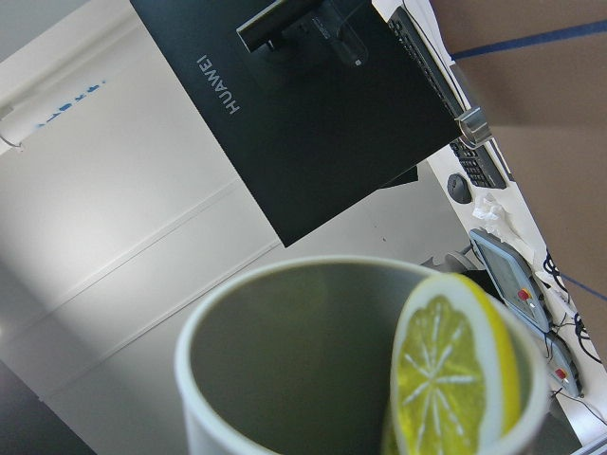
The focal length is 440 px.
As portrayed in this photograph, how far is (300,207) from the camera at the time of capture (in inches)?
25.83

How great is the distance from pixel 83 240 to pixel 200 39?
88.89 inches

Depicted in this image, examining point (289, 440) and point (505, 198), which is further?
point (505, 198)

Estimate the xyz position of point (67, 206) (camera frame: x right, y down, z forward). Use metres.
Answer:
(-1.378, -0.116, 2.550)

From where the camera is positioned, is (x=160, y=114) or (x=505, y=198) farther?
(x=160, y=114)

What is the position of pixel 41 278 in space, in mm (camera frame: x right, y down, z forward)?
(-1581, 313, 2627)

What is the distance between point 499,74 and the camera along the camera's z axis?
535mm

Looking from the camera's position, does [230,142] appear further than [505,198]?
No

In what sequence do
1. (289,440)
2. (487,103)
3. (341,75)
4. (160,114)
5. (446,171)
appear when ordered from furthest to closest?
(160,114), (446,171), (341,75), (487,103), (289,440)

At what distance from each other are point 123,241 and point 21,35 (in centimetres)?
128.0

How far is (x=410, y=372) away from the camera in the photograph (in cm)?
12.5

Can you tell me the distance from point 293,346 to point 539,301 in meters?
1.188

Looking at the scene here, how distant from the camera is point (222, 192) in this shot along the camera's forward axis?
262.8 cm

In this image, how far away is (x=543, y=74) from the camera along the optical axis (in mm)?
462

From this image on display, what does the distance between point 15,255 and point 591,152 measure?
2.933m

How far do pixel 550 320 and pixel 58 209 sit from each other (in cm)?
252.6

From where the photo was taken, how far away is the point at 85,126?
2465 millimetres

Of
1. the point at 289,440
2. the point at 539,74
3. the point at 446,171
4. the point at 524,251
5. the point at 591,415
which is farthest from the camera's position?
the point at 591,415

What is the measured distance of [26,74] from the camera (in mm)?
1797

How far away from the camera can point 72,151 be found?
248.7 cm

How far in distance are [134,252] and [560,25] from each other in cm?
260.2

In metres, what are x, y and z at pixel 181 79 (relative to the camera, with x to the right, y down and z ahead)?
(-0.195, -0.233, 0.695)

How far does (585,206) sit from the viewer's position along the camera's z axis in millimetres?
540
